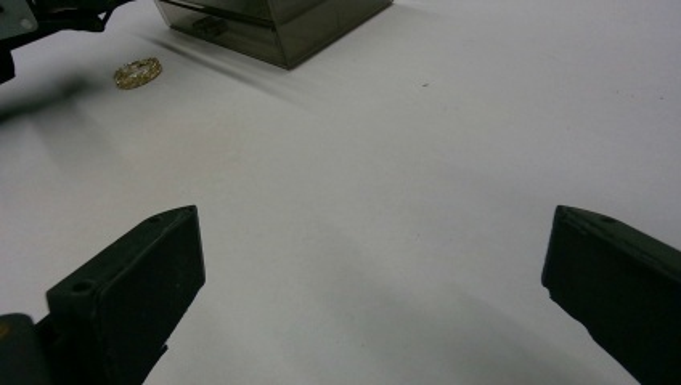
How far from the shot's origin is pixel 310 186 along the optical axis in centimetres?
18.5

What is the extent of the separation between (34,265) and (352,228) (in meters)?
0.171

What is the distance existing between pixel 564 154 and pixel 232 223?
0.166 metres

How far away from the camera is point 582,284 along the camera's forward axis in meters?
0.076

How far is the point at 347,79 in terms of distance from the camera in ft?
0.828

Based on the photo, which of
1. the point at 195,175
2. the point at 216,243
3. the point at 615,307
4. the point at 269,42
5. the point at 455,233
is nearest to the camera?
the point at 615,307

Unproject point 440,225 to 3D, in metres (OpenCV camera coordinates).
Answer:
(0.044, 0.015, 0.153)

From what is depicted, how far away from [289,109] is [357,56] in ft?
0.250

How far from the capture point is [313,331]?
5.18 inches

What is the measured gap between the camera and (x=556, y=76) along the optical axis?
20.9cm

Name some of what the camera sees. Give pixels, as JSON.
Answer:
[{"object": "small golden ring", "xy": [138, 72]}]

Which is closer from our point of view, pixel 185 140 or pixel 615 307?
pixel 615 307

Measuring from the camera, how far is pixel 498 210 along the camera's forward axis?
0.499ft

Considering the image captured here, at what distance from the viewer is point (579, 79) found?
0.203 metres

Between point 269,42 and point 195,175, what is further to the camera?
point 269,42

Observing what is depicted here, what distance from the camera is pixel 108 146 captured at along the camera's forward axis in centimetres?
25.3

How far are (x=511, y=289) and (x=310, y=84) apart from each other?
0.193 metres

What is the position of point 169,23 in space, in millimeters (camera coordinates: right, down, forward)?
(-197, -195, 400)
